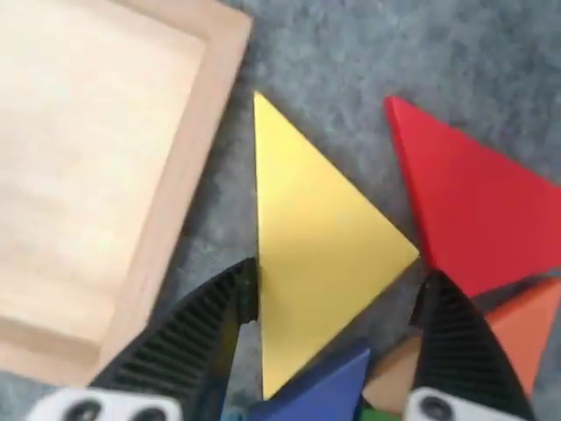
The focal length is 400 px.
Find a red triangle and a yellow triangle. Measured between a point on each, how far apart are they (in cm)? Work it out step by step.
Red triangle: at (472, 210), depth ≈ 12.3 cm
Yellow triangle: at (316, 263), depth ≈ 11.9 cm
Gap in the image plane ≈ 5.1 cm
Depth gap = 12.3 − 11.9 = 0.4 cm
Distance = √(gap in the image plane² + depth gap²) = √(5.1² + 0.4²) = 5.1 cm
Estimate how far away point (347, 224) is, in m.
0.12
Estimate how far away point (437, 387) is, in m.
0.08
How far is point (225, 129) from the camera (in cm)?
12.2
